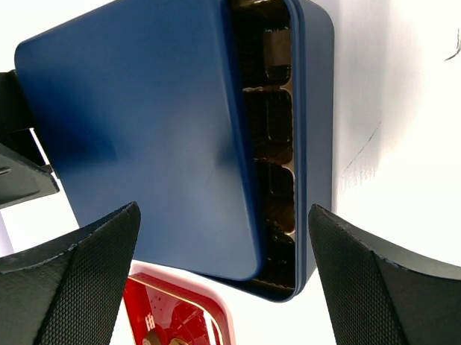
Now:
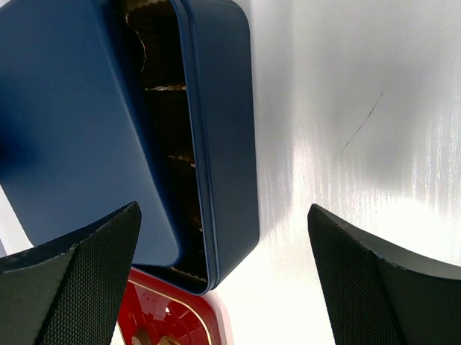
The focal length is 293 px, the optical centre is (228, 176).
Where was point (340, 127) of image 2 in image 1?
[345, 148]
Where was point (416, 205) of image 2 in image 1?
[410, 216]
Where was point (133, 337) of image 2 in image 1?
[144, 340]
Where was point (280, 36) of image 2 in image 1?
hidden
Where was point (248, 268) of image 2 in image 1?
hidden
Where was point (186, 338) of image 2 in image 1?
[197, 340]
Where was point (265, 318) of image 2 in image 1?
[274, 319]
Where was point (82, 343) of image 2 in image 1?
on the gripper
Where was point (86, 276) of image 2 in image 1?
on the gripper
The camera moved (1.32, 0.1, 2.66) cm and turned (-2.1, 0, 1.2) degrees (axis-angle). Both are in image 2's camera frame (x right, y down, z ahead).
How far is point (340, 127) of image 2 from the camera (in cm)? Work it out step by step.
Same point in image 1: (345, 148)
Lens distortion: small
Corrected for the turn = (345, 148) rotated by (2.1, 0, -1.2) degrees = (345, 135)
Disparity in y = 135 - 127 = 8 px, too small to triangulate
Estimated depth ~ 16.4 cm
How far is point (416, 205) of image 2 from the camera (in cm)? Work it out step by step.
Same point in image 1: (410, 216)
Lens distortion: small
Corrected for the turn = (410, 216) rotated by (2.1, 0, -1.2) degrees = (410, 201)
Disparity in x = 410 - 416 = -6 px, too small to triangulate
Estimated depth ~ 15.4 cm
